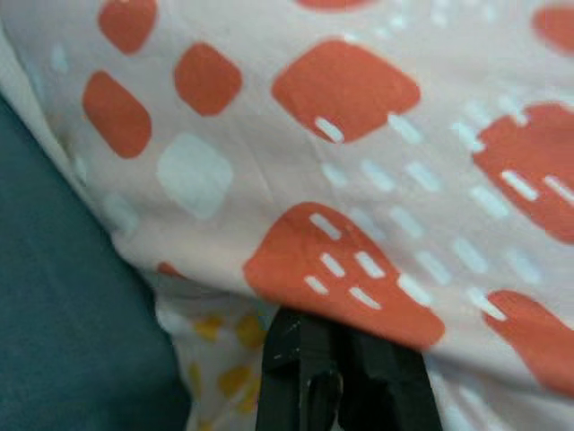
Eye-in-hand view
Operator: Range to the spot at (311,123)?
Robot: 7.4 centimetres
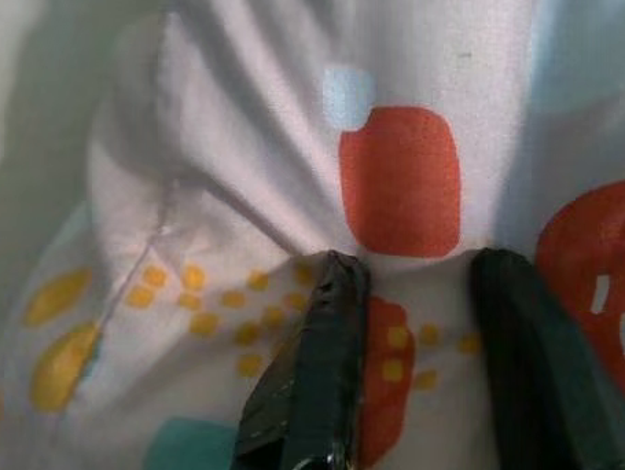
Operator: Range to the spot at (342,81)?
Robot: 9.3 centimetres
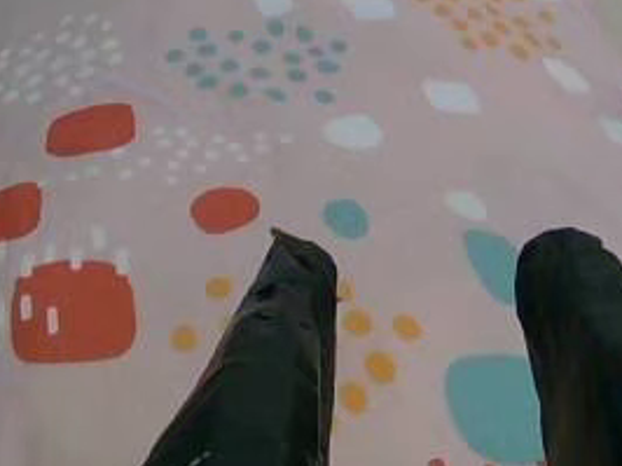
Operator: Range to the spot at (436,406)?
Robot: 22.9 centimetres
